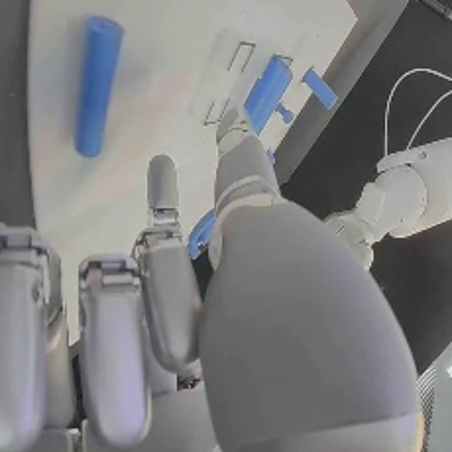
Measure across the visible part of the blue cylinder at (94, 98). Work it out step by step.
Physical size ≈ 4.9 cm
Edge pixels: (86, 156), (106, 18)
Apparent size = sqrt((106 - 86)^2 + (156 - 18)^2) = 139 px
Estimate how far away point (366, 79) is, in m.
0.649
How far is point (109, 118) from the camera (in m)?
0.129
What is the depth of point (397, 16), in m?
0.514
